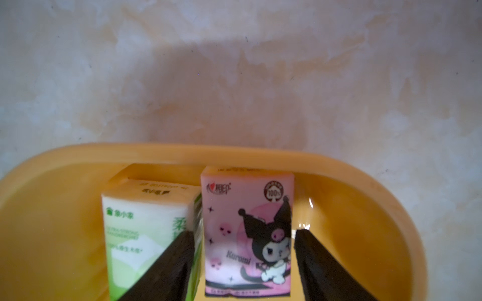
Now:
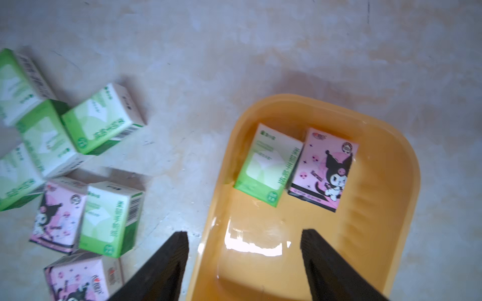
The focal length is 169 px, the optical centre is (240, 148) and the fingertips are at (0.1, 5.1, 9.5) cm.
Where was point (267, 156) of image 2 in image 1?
[134, 248]
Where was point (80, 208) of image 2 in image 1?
out of view
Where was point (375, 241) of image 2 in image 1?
out of view
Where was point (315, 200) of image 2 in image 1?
[249, 294]
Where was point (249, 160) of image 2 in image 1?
[111, 263]
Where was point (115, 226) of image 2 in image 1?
out of view
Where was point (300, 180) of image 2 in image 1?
[214, 272]
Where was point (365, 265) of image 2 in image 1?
out of view
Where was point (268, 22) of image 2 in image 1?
out of view
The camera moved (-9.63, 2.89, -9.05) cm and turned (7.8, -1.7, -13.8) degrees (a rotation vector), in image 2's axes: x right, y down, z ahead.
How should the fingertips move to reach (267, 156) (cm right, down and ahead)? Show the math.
Same point in image 1: (134, 248)
Lens distortion: small
With the camera's turn undone = (134, 248) rotated by (-7.8, 1.7, 13.8) degrees = (108, 248)
Shift in x = 108 − 267 = -159 px
Pixels from centre = 108 − 240 = -132 px
Depth = (focal length × move right − pixels from centre × move ahead) / shift = (169 × (-9.63) − (-132) × (-9.05)) / (-159) = (-1627.47 − 1194.6) / (-159) = -2822.07 / (-159) = 17.7 cm
Right of the camera = (x − centre x) × depth / focal length = (267 − 240) × 17.7 / 169 = 2.8 cm
Down from the camera = (y − centre y) × depth / focal length = (156 − 148) × 17.7 / 169 = 0.8 cm
Offset = (right, down, depth) − fingertips = (2.8, 0.8, 17.7) − (0.1, 5.1, 9.5) = (2.7, -4.3, 8.2) cm
If I closed now, would that point be between the fingertips? no
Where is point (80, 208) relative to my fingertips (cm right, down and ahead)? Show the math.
Same point in image 1: out of view, so can't triangulate
Depth by eye ≈ 20.1 cm
Right of the camera ≈ -19.2 cm
Down from the camera ≈ 6.6 cm
Offset = (right, down, depth) − fingertips = (-19.2, 6.6, 20.1) − (0.1, 5.1, 9.5) = (-19.3, 1.5, 10.6) cm
If I closed now, would that point be between the fingertips? no
